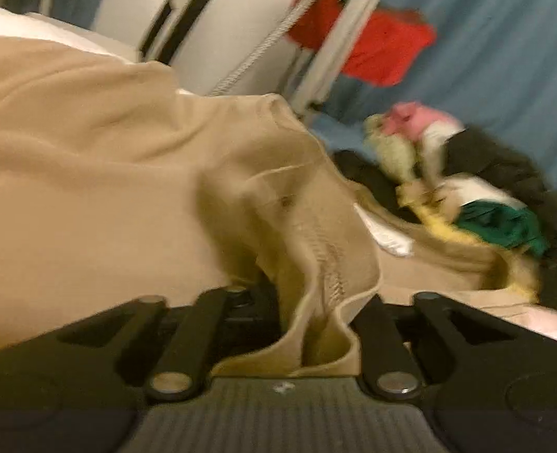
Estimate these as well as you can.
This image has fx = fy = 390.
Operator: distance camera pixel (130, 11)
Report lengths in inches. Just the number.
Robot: 51.9
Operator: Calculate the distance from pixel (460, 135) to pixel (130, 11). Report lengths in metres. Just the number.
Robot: 1.322
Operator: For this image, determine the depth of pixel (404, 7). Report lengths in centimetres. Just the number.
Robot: 104.3
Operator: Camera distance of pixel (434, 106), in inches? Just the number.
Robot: 47.0
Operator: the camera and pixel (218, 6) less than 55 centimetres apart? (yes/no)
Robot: No
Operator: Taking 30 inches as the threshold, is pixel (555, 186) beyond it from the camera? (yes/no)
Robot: Yes
